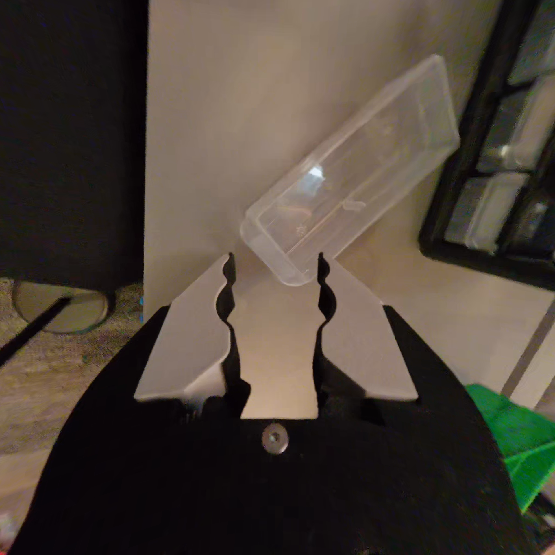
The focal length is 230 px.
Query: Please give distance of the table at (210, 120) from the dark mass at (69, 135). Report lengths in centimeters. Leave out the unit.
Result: 7.6
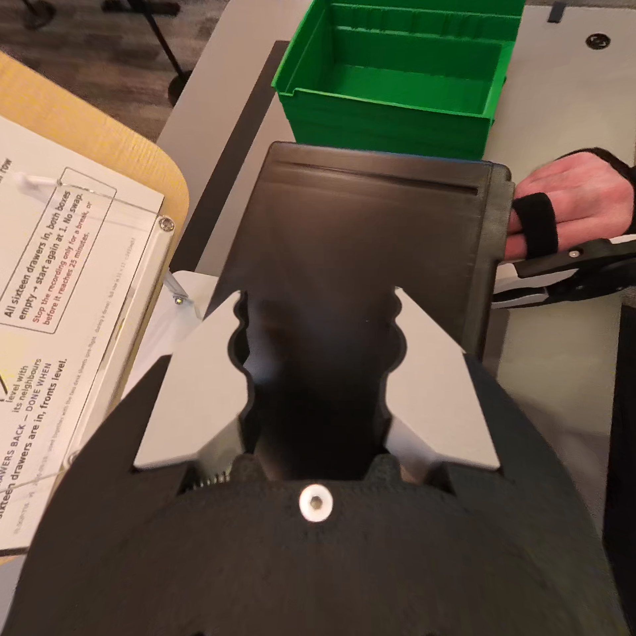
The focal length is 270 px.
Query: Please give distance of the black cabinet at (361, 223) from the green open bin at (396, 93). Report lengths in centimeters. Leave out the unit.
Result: 44.6
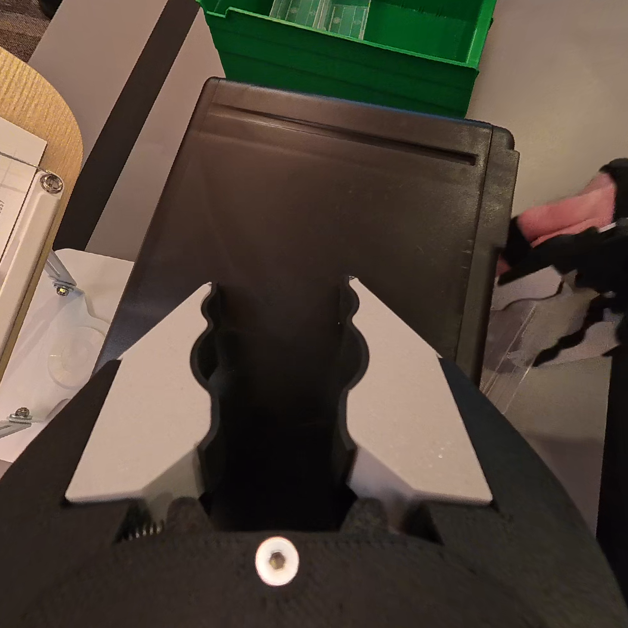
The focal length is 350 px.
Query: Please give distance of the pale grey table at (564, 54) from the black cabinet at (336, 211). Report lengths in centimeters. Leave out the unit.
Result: 51.6
